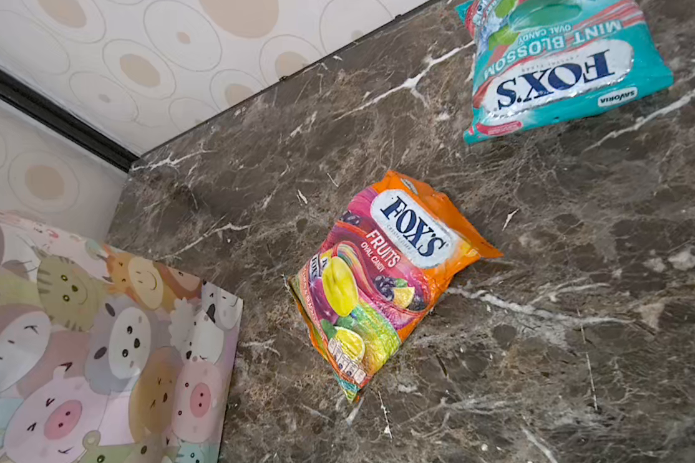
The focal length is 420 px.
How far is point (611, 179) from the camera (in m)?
0.282
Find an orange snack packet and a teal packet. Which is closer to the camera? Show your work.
Orange snack packet: at (402, 241), depth ~ 33.1 cm
Teal packet: at (569, 59), depth ~ 29.4 cm
Compare the depths: 29.4 < 33.1
Closer to the camera: teal packet
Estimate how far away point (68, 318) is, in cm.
26.6
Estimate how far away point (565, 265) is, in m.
0.280
